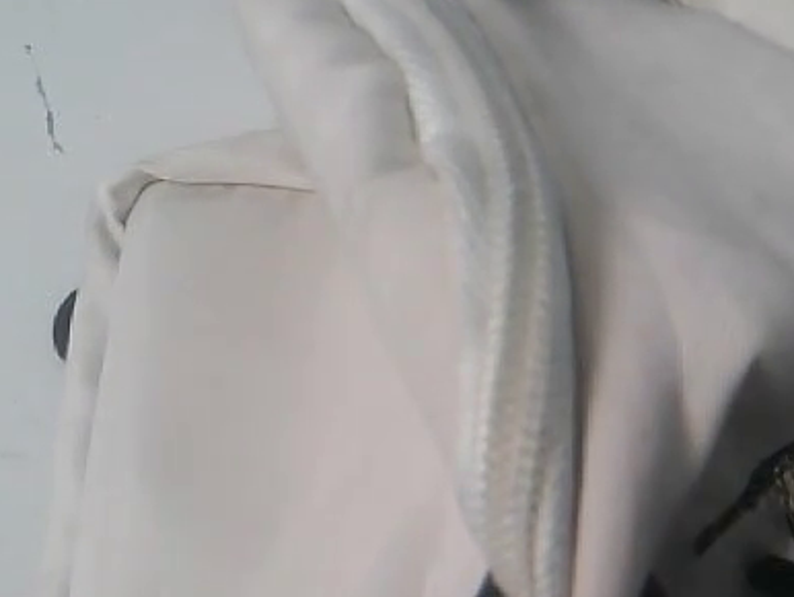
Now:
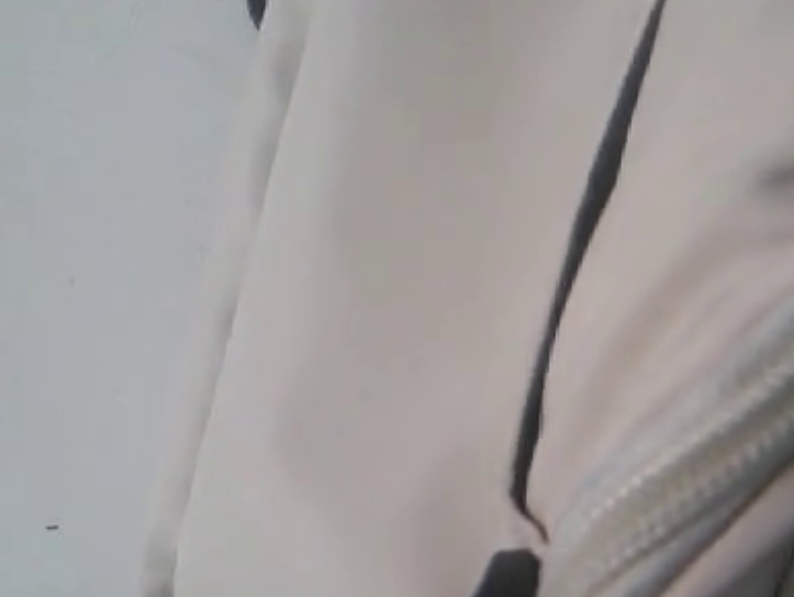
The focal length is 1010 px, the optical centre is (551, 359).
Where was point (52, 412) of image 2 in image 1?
out of view
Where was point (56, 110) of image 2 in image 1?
out of view
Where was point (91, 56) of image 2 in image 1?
out of view
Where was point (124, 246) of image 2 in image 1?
out of view
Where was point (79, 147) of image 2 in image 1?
out of view
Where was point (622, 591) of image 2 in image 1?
moved
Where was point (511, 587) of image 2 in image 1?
on the gripper
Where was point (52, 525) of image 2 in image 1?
out of view
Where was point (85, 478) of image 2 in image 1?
out of view
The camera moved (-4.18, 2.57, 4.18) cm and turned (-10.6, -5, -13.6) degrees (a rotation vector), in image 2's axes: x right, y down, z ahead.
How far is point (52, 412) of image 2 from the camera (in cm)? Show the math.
Same point in image 1: out of view, so can't triangulate
Depth ≈ 23.7 cm
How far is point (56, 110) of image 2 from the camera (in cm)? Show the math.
Same point in image 1: out of view, so can't triangulate
Depth ≈ 24.9 cm
